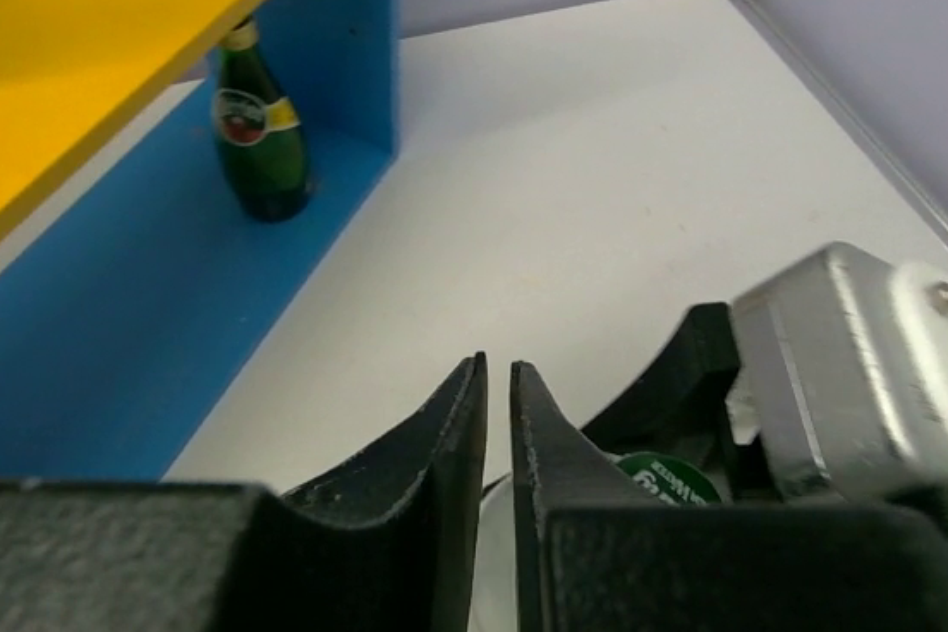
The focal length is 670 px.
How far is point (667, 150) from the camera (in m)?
0.71
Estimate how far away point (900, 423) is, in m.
0.10
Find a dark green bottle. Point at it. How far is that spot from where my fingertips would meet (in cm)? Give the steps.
Where the fingertips would meet: at (497, 374), depth ≈ 14.9 cm
Dark green bottle: at (258, 134), depth ≈ 49.3 cm
Ahead = object depth - fingertip depth = 49.3 - 14.9 = 34.4 cm
Right of the fingertips ≈ -19.0 cm
Down from the fingertips ≈ -13.5 cm
Straight-line distance = sqrt(ahead^2 + right^2 + down^2) = sqrt(34.4^2 + (-19.0)^2 + (-13.5)^2) = 41.6 cm
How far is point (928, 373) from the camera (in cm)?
10.2
